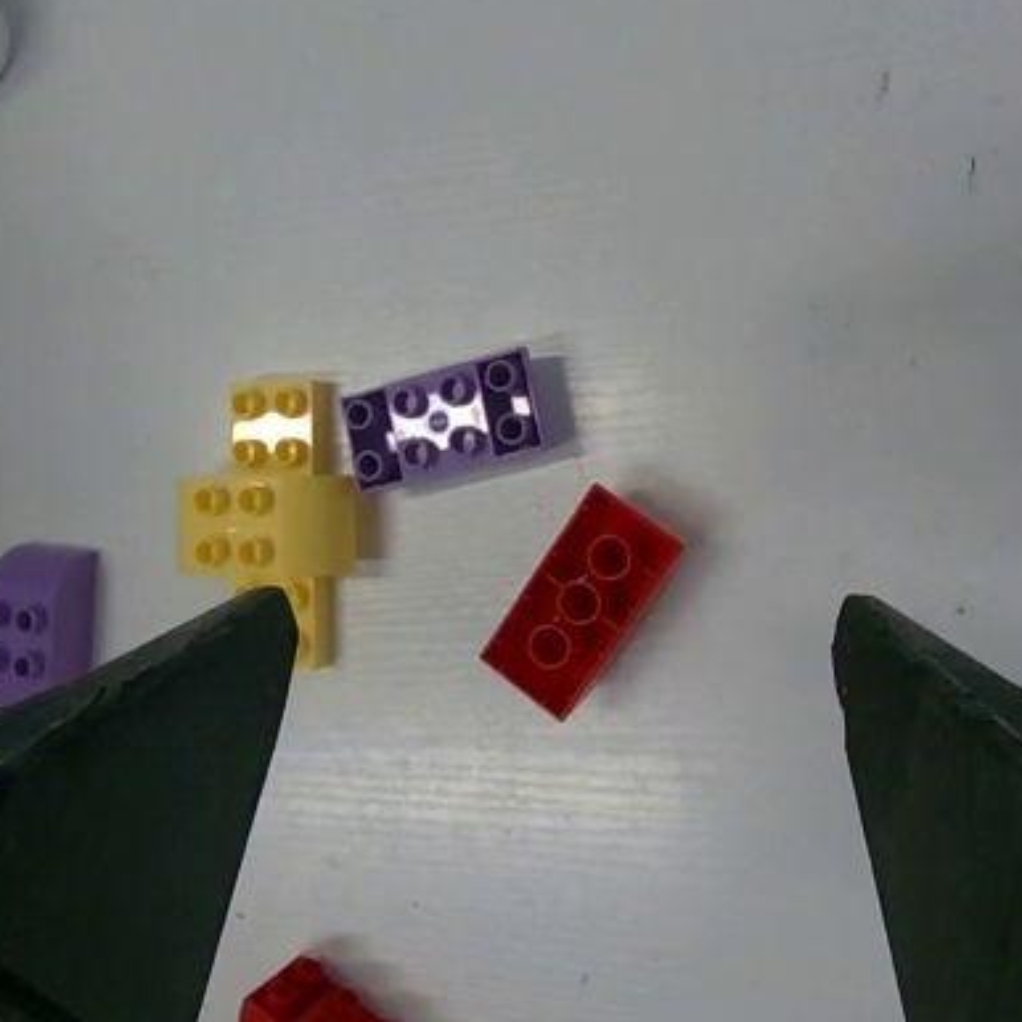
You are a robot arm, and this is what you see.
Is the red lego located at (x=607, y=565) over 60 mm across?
no
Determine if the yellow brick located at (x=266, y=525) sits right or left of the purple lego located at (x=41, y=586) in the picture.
right
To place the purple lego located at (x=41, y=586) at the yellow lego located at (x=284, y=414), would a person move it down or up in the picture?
up
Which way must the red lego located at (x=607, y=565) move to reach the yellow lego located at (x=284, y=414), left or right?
left
